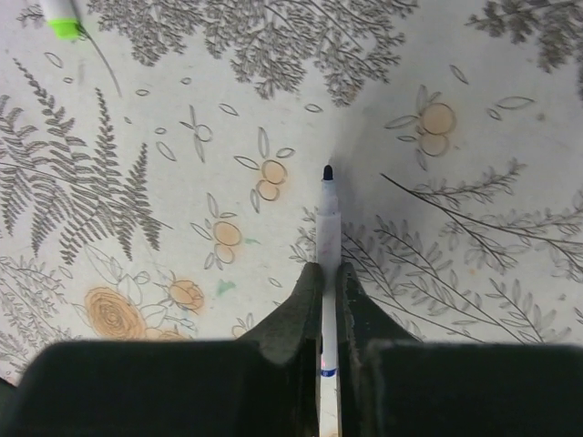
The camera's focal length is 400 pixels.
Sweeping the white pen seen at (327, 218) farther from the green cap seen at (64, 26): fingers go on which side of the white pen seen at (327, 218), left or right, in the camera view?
left
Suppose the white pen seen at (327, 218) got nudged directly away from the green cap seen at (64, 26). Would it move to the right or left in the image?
right
